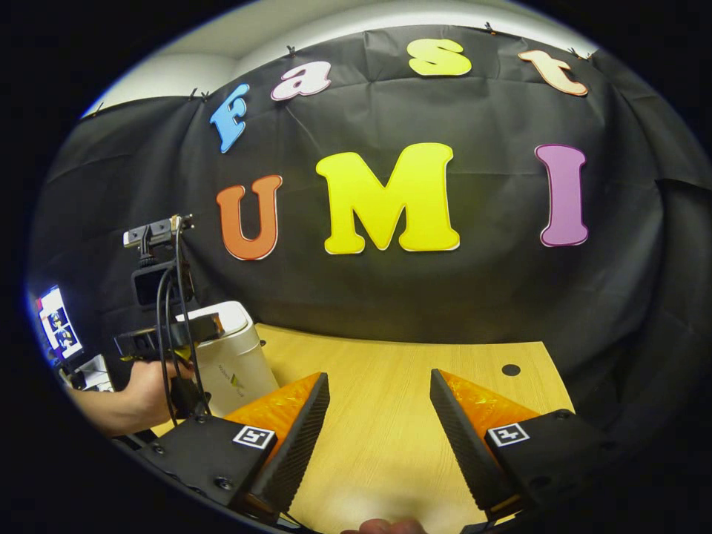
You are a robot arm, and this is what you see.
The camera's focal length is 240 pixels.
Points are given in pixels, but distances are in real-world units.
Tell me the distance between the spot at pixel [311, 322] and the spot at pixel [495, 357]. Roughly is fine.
Around 602 millimetres
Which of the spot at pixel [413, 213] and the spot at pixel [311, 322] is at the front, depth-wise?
The spot at pixel [413, 213]
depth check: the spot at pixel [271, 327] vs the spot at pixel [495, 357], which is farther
The spot at pixel [271, 327]
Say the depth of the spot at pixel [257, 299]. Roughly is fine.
Around 796 millimetres
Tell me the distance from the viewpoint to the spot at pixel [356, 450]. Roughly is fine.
Around 336 millimetres
